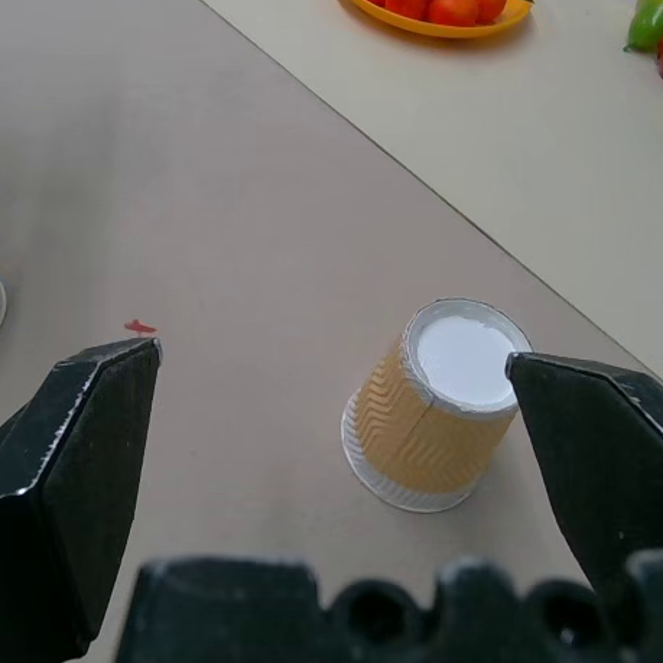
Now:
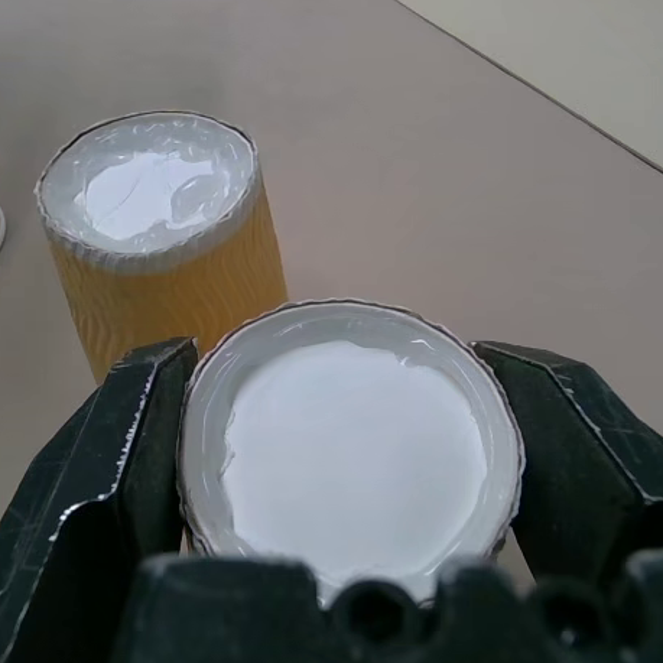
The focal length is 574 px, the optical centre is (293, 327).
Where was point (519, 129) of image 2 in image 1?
[397, 207]
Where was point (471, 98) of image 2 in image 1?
[362, 180]
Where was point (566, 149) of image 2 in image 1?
[430, 225]
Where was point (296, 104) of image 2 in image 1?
[229, 182]
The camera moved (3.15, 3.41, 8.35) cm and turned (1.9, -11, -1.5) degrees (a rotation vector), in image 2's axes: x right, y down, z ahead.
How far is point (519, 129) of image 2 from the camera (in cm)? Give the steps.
In image 1: (397, 207)
Lens distortion: small
With the camera's turn undone = (397, 207) rotated by (-1.9, 11, 1.5) degrees = (518, 225)
Parallax in y = 225 − 129 = 96 px
Pixels from centre = 225 − 327 = -102 px
Depth = (focal length × move down − pixels from centre × move ahead) ÷ parallax = (574 × 3.41 − (-102) × 8.35) ÷ 96 = (1957.34 − (-851.7)) ÷ 96 = 2809.04 ÷ 96 = 29.3 cm
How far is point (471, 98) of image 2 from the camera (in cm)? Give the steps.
In image 1: (362, 180)
Lens distortion: small
With the camera's turn undone = (362, 180) rotated by (-1.9, 11, 1.5) degrees = (481, 198)
Parallax in y = 198 − 98 = 100 px
Pixels from centre = 198 − 327 = -129 px
Depth = (focal length × move down − pixels from centre × move ahead) ÷ parallax = (574 × 3.41 − (-129) × 8.35) ÷ 100 = (1957.34 − (-1077.15)) ÷ 100 = 3034.49 ÷ 100 = 30.3 cm
